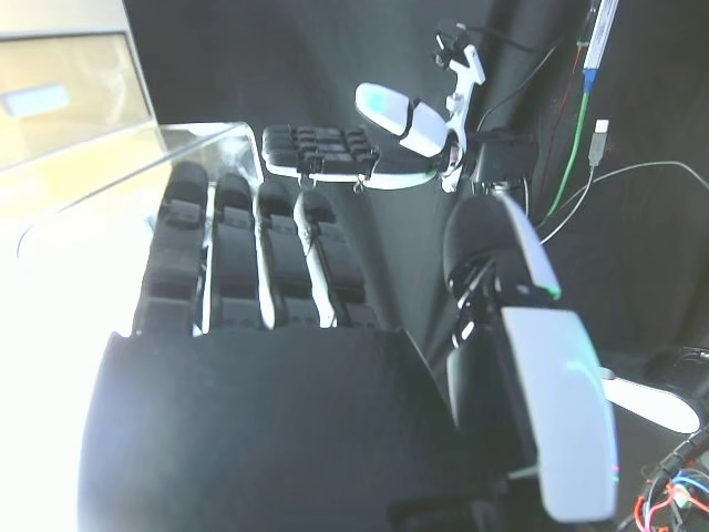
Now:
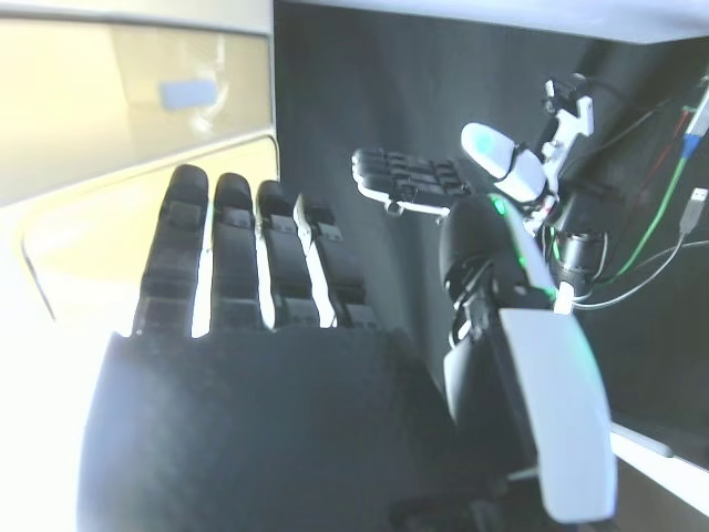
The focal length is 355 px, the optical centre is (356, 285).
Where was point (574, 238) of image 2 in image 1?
[497, 189]
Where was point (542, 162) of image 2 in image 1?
[445, 116]
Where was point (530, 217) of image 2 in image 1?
[446, 173]
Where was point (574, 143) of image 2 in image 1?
[472, 93]
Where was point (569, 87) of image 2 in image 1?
[452, 37]
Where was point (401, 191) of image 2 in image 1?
[308, 163]
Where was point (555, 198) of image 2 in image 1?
[462, 150]
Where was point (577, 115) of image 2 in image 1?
[467, 65]
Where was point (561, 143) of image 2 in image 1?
[461, 95]
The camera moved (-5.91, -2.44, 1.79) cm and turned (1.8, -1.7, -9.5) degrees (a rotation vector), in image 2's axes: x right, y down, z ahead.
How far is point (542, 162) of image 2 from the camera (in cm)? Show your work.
Same point in image 1: (445, 116)
Lens distortion: small
With the camera's turn undone = (445, 116) rotated by (-1.8, 1.7, 9.5) degrees = (481, 146)
Disparity in x = 481 - 542 = -61 px
Pixels from centre = 481 - 356 = 125 px
Depth = (focal length * move right - pixels from centre * move ahead) / disparity = (355 * (-5.91) - 125 * 1.79) / (-61) = (-2098.05 - 223.75) / (-61) = -2321.8 / (-61) = 38.1 cm
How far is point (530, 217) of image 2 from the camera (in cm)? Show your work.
Same point in image 1: (446, 173)
Lens distortion: small
With the camera's turn undone = (446, 173) rotated by (-1.8, 1.7, 9.5) degrees = (473, 201)
Disparity in x = 473 - 530 = -57 px
Pixels from centre = 473 - 356 = 117 px
Depth = (focal length * move right - pixels from centre * move ahead) / disparity = (355 * (-5.91) - 117 * 1.79) / (-57) = (-2098.05 - 209.43) / (-57) = -2307.48 / (-57) = 40.5 cm
